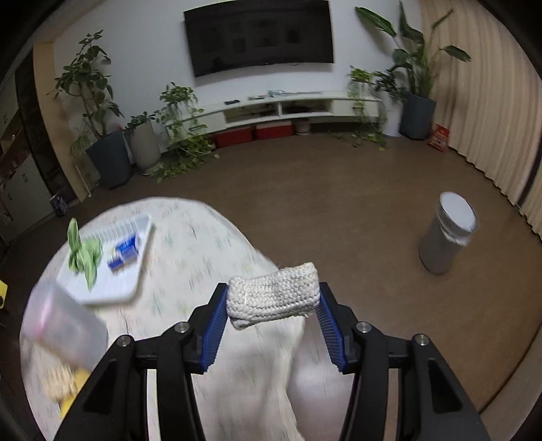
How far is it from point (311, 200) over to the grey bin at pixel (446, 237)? 73.2 centimetres.
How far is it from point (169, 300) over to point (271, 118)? 179.1 centimetres.
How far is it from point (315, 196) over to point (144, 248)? 98.2 centimetres.
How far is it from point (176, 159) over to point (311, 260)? 158.0 centimetres.
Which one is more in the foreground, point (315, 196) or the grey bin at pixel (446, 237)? The grey bin at pixel (446, 237).
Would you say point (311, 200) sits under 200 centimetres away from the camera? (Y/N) Y.
